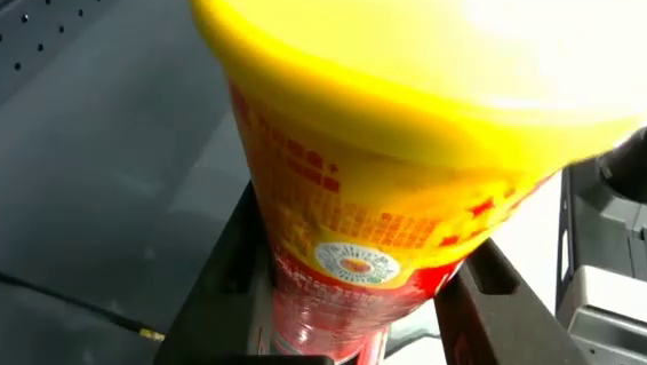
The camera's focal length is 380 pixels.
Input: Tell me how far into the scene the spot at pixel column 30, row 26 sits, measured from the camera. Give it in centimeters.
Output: About 29.1 cm
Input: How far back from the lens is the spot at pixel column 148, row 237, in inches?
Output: About 9.4 in
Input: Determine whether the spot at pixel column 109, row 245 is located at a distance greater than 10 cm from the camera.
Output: Yes
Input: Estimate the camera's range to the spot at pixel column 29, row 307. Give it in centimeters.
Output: About 20.7 cm
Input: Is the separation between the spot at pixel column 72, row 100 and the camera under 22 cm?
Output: No
